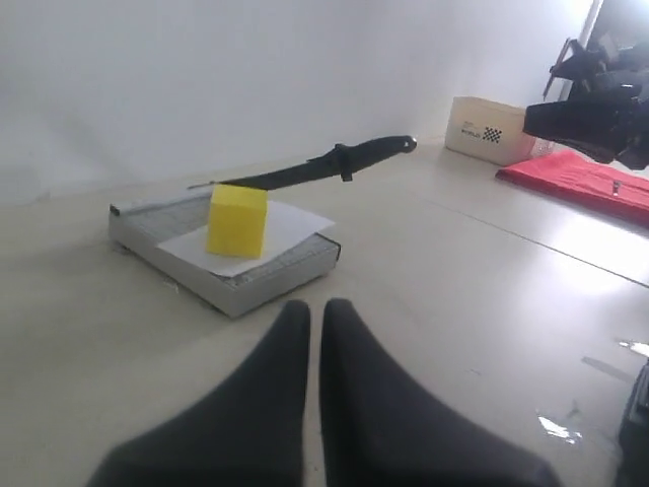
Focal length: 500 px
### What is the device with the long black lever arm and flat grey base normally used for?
cutting paper

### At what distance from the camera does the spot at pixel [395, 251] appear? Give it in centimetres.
73.0 centimeters

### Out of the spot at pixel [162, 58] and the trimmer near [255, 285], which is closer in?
the trimmer near [255, 285]

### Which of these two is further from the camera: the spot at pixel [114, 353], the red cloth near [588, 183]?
the red cloth near [588, 183]

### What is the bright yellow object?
a block

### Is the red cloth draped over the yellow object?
no

